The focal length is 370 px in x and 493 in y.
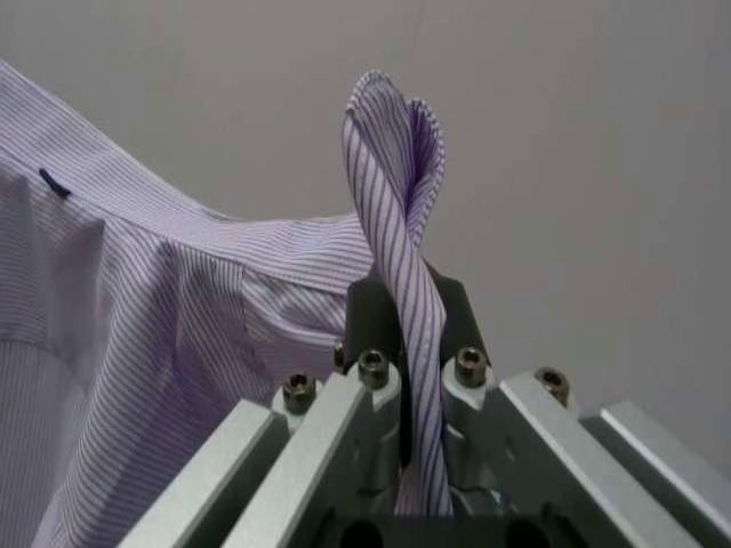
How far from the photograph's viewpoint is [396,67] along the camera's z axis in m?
0.521

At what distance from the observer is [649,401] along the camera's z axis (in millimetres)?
466
